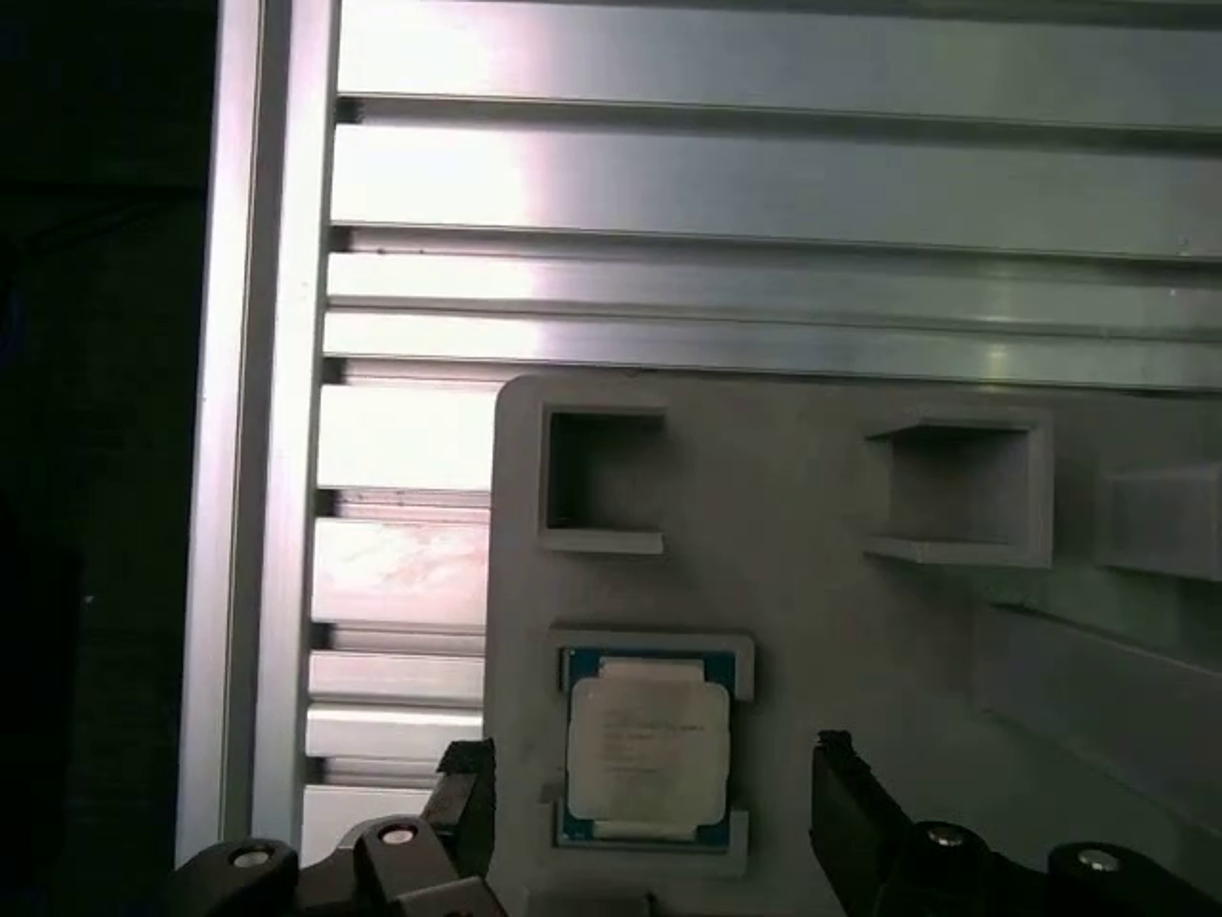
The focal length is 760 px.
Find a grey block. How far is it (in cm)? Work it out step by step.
Pixel: (1159, 514)
Edge pixels: (1159, 469), (1159, 572)
Size in pixels = 572 - 469 = 103 px
Physical size ≈ 2.7 cm
Depth = focal length · physical size / size in pixels = 760 · 2.7 / 103 = 19.9 cm
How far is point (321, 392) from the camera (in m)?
0.23
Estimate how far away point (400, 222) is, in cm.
22.9
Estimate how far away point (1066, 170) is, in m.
0.23
